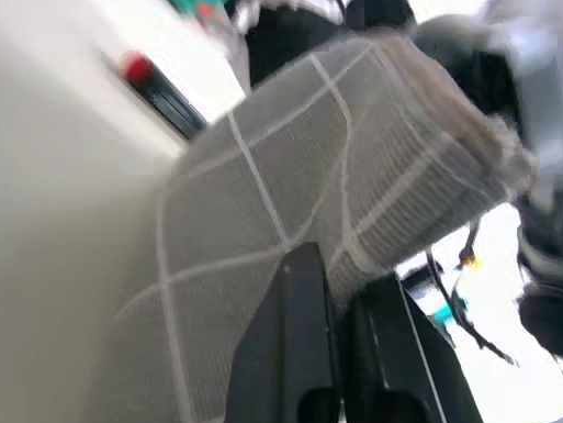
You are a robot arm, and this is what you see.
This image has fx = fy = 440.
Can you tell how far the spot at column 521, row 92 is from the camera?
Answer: ~10.9 centimeters
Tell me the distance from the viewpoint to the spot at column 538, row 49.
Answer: ~10.6 centimeters
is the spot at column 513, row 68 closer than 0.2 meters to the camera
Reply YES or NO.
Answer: YES
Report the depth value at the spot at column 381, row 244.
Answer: ~6.9 centimeters
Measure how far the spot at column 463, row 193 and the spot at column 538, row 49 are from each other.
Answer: ~6.7 centimeters
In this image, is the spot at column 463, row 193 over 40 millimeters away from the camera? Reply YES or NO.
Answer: YES
